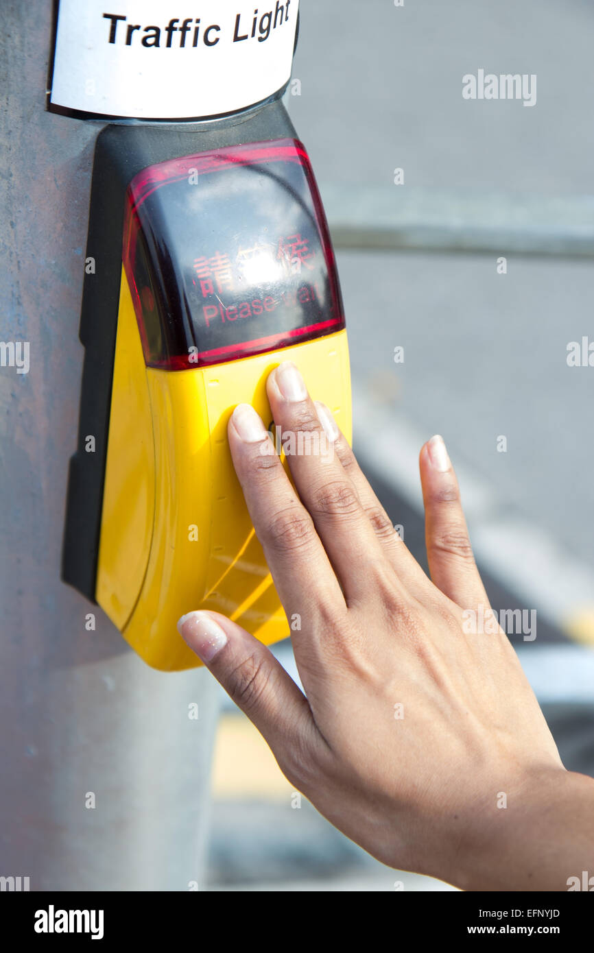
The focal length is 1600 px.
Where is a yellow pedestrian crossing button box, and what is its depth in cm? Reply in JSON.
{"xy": [190, 379], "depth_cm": 48.9}
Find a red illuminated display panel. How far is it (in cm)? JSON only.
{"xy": [229, 256], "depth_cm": 49.0}
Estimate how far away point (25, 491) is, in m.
0.523
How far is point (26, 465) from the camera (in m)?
0.518
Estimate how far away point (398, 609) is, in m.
0.521
